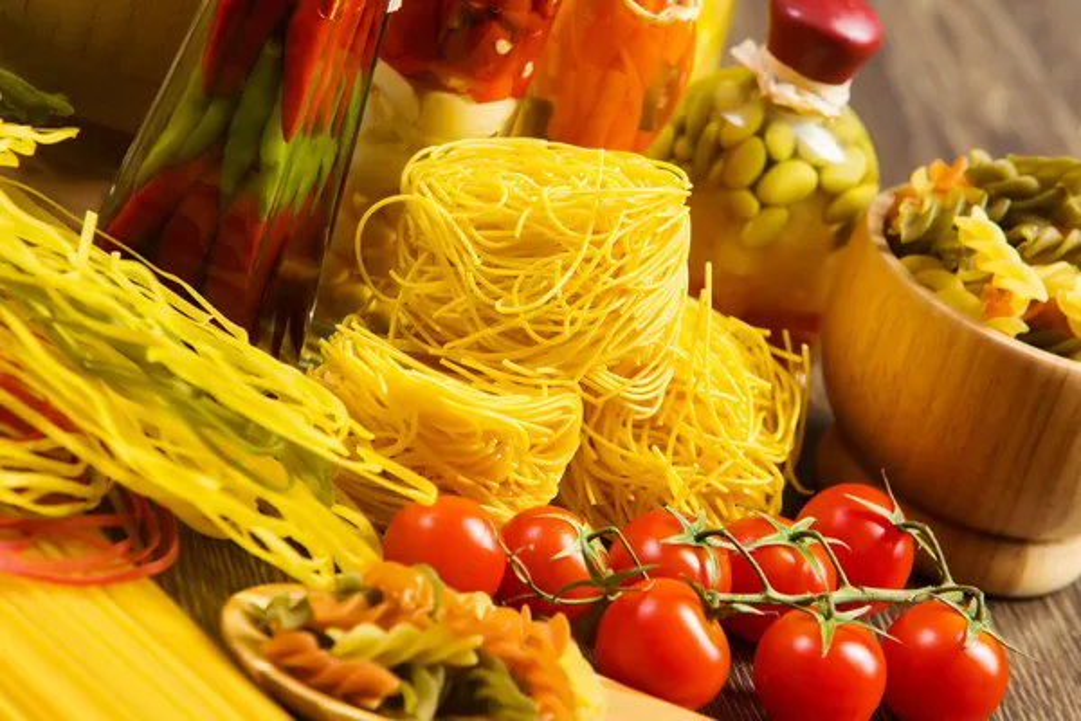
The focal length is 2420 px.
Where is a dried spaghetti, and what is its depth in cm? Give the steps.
Pixel: (537, 258)
Opposite edges: (357, 247), (685, 265)
Apparent span = √((685 - 357)² + (265 - 247)²) = 328 px
Actual span ≈ 7.0 cm
Distance from the camera = focal length × actual span / apparent span = 2420 × 7.0 / 328 = 51.6 cm
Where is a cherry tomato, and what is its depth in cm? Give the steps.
Pixel: (663, 644)
Opposite edges: (608, 608), (723, 685)
Apparent span = √((723 - 608)² + (685 - 608)²) = 138 px
Actual span ≈ 2.7 cm
Distance from the camera = focal length × actual span / apparent span = 2420 × 2.7 / 138 = 47.3 cm
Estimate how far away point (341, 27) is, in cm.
49.5
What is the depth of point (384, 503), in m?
0.501
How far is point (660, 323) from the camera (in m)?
0.524
